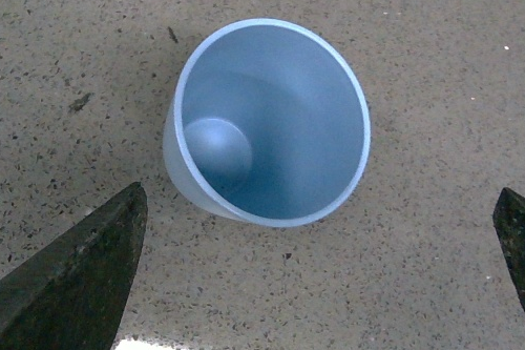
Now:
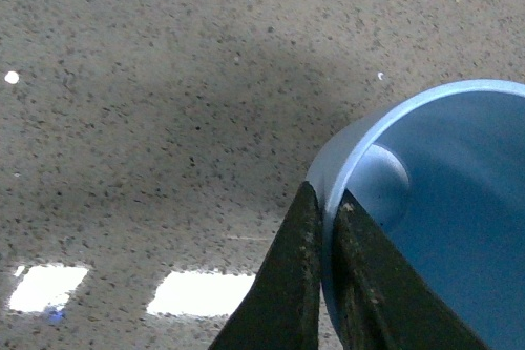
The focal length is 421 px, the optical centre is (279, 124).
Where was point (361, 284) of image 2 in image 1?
on the gripper
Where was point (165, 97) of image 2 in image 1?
hidden
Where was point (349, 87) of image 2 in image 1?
[469, 177]
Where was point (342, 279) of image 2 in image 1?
on the gripper
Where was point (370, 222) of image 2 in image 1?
on the gripper
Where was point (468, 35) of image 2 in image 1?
out of view
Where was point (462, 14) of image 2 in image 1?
out of view
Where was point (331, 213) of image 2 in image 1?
on the gripper
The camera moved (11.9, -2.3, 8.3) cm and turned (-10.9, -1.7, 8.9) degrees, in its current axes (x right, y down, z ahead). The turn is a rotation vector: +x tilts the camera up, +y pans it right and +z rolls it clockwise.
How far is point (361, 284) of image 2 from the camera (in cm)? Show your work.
Match in image 1: it moves with the camera, so can't triangulate
Depth by eye ≈ 7.0 cm
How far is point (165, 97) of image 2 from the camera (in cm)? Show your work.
Match in image 1: hidden, so can't triangulate
Depth by eye ≈ 20.5 cm
